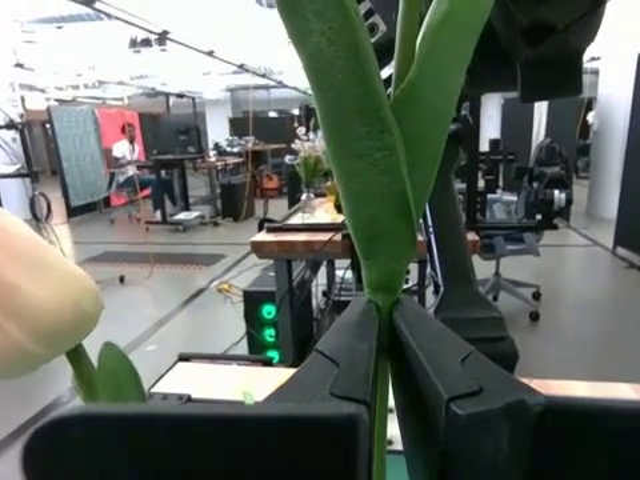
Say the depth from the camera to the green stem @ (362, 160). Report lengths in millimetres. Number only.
96
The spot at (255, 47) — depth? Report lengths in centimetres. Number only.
515.2
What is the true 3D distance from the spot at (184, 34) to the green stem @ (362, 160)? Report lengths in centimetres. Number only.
583.9
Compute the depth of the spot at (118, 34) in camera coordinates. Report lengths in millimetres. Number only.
5247
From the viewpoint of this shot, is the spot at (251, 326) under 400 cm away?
yes
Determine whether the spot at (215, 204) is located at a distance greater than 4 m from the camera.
yes
